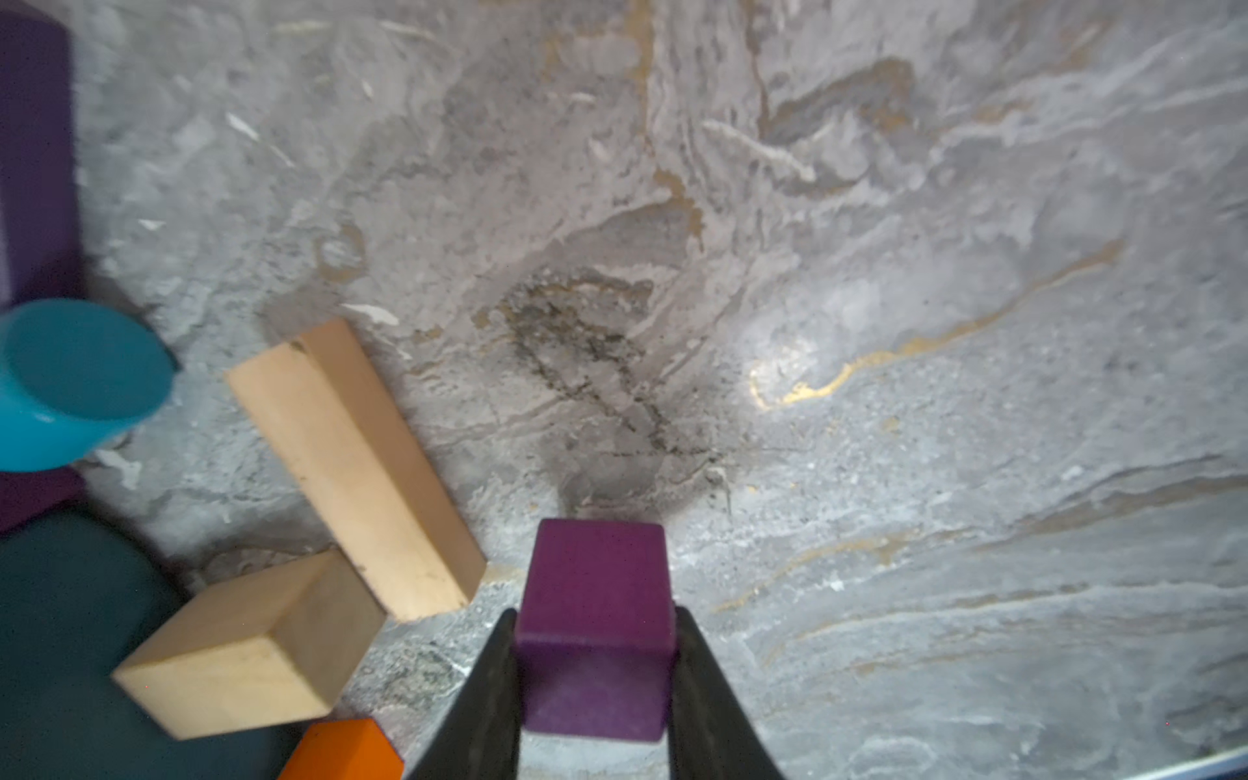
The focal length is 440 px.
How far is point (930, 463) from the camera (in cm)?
10.1
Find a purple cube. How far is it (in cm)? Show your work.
Pixel: (595, 626)
Edges: (517, 622), (675, 634)
Span in pixels = √((675 − 517)² + (634 − 622)²) = 158 px
True span ≈ 2.9 cm
Depth = focal length × true span ÷ span in pixels = 440 × 2.9 ÷ 158 = 8.1 cm
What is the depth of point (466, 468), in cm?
11.7
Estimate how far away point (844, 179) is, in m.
0.082
